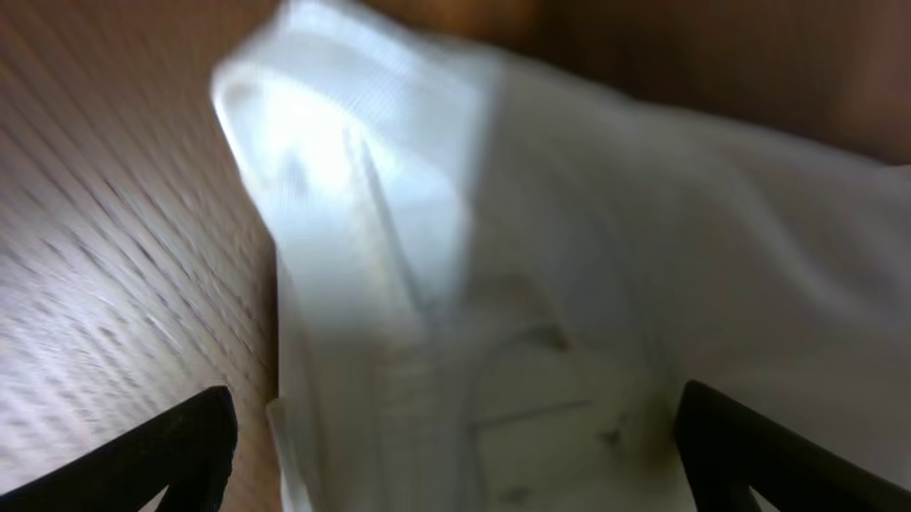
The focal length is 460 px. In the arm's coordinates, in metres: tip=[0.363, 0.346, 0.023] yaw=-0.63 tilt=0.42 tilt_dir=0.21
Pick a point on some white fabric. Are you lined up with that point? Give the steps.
White fabric: pixel (463, 205)
Spot straight below the gripper: (428, 388)
Offset right in the picture ≈ 0.009 m
Offset up in the picture ≈ 0.045 m
Picture right, in the arm's axes = (cos(yaw), sin(yaw)) = (cos(-0.63), sin(-0.63)) = (0.808, -0.589)
Picture up, in the arm's axes = (-sin(yaw), cos(yaw)) = (0.589, 0.808)
Move = offset right × picture right + offset up × picture up = 0.009 × (0.808, -0.589) + 0.045 × (0.589, 0.808) = (0.034, 0.031) m
Target = tip + move = (0.363, 0.346) + (0.034, 0.031) = (0.397, 0.377) m
Distance to move = √(0.034² + 0.031²) = 0.046 m
Lined up (within 0.02 m)? 0.046 ≥ 0.02, so no
